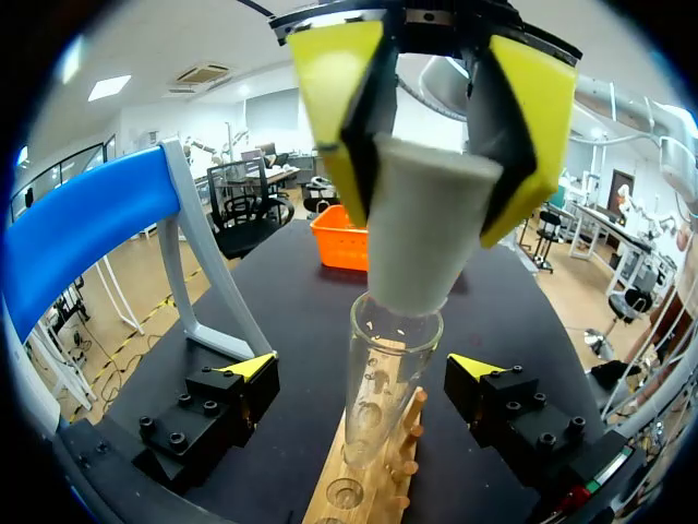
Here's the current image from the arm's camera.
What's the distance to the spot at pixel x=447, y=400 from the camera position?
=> ~22.5 cm
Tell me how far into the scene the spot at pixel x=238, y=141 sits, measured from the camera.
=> ~259.0 cm
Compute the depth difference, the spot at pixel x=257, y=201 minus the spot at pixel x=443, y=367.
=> ~127.2 cm
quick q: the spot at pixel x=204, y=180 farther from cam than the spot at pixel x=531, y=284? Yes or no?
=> yes
